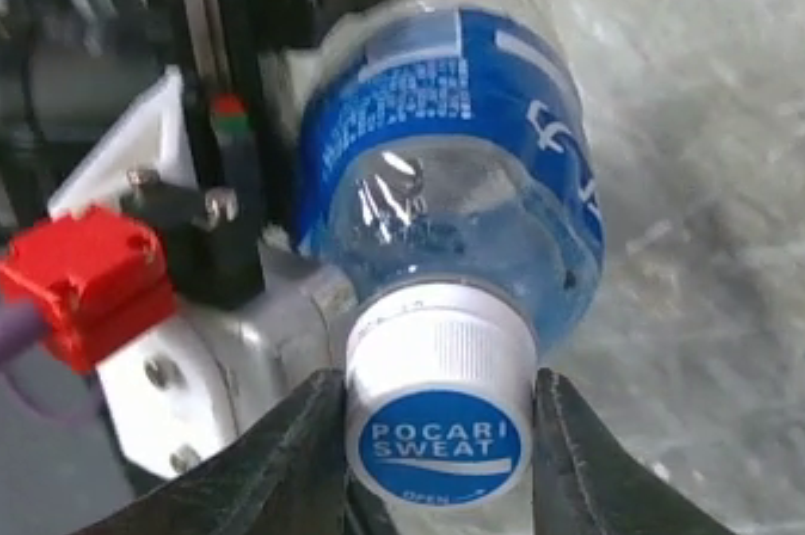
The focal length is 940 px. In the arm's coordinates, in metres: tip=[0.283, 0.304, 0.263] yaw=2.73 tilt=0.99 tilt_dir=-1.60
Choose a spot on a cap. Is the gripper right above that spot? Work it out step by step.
Cap: at (440, 354)
Going straight down, the gripper lands at: (778, 334)
Offset right in the picture ≈ 0.011 m, after correcting for the viewing angle (in raw pixels, the point is left of the landing spot)
Offset up in the picture ≈ 0.008 m, after correcting for the viewing angle (in raw pixels, the point is below the landing spot)
Picture right, in the arm's axes = (cos(yaw), sin(yaw)) = (cos(2.73), sin(2.73)) = (-0.916, 0.400)
Picture up, in the arm's axes = (-sin(yaw), cos(yaw)) = (-0.400, -0.916)
Move = offset right · picture right + offset up · picture up = 0.011 · (-0.916, 0.400) + 0.008 · (-0.400, -0.916) = (-0.013, -0.003) m
Target = tip + move = (0.283, 0.304) + (-0.013, -0.003) = (0.270, 0.301) m
Length of the move = √((-0.013)² + (-0.003)²) = 0.013 m
Lined up (within 0.02 m)? 0.013 < 0.02, so yes
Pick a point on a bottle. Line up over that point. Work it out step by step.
Bottle: at (445, 163)
Going straight down, the gripper lands at: (778, 334)
Offset right in the picture ≈ -0.005 m
Offset up in the picture ≈ 0.038 m
Picture right, in the arm's axes = (cos(yaw), sin(yaw)) = (cos(2.73), sin(2.73)) = (-0.916, 0.400)
Picture up, in the arm's axes = (-sin(yaw), cos(yaw)) = (-0.400, -0.916)
Move = offset right · picture right + offset up · picture up = -0.005 · (-0.916, 0.400) + 0.038 · (-0.400, -0.916) = (-0.011, -0.037) m
Target = tip + move = (0.283, 0.304) + (-0.011, -0.037) = (0.272, 0.267) m
Length of the move = √((-0.011)² + (-0.037)²) = 0.039 m
Lined up to begin with (within 0.02 m)? 0.039 ≥ 0.02, so no
